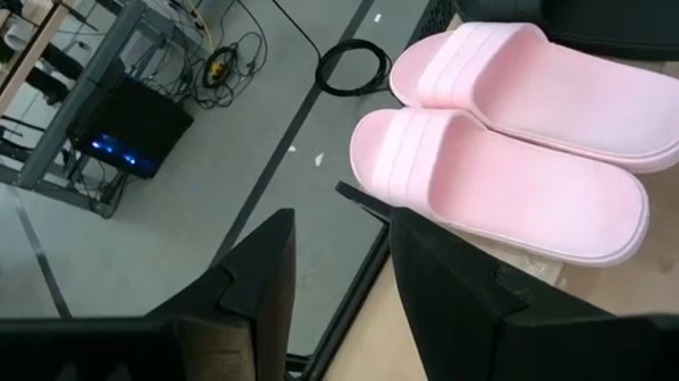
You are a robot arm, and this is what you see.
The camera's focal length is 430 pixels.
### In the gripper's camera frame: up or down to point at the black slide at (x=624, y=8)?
up

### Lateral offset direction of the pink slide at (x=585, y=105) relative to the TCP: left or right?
right

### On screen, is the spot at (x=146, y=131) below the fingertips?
no

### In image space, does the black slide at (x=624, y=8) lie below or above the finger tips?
above

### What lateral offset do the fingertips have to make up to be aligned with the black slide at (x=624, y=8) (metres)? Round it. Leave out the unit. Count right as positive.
+0.25

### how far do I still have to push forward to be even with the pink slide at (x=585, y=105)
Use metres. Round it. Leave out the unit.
0.22

